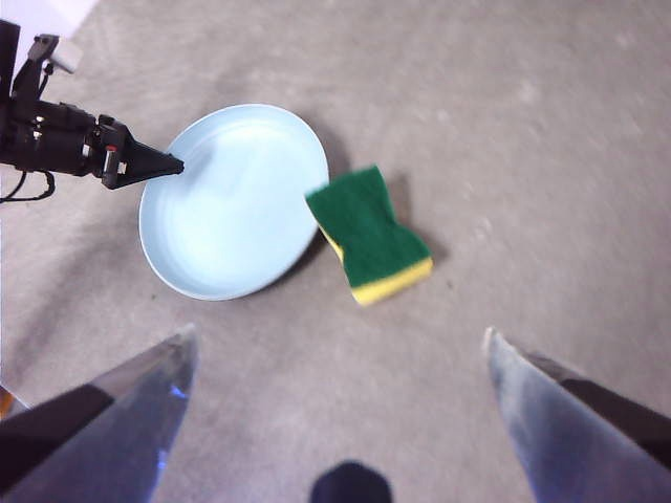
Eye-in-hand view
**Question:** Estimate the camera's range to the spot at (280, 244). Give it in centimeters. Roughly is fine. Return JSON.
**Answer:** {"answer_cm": 44}

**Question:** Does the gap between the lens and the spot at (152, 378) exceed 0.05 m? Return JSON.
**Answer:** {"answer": true}

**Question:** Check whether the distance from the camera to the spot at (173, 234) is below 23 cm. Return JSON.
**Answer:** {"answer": false}

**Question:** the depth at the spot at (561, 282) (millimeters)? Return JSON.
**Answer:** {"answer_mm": 336}

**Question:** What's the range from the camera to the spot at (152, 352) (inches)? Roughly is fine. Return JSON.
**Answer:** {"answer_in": 4}

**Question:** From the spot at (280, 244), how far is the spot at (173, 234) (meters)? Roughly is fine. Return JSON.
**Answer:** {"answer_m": 0.12}

